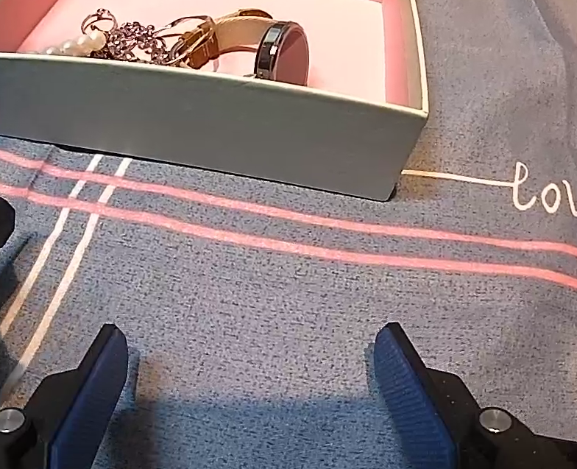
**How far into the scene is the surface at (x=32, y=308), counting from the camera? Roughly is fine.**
Roughly 0.13m from the viewpoint.

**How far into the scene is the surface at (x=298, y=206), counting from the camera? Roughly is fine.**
Roughly 0.17m from the viewpoint.

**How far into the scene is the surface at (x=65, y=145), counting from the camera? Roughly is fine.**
Roughly 0.17m from the viewpoint.

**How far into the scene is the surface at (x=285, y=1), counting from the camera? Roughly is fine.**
Roughly 0.23m from the viewpoint.

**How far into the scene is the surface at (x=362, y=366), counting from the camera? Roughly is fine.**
Roughly 0.13m from the viewpoint.

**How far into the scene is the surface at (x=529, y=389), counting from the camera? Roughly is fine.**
Roughly 0.13m from the viewpoint.

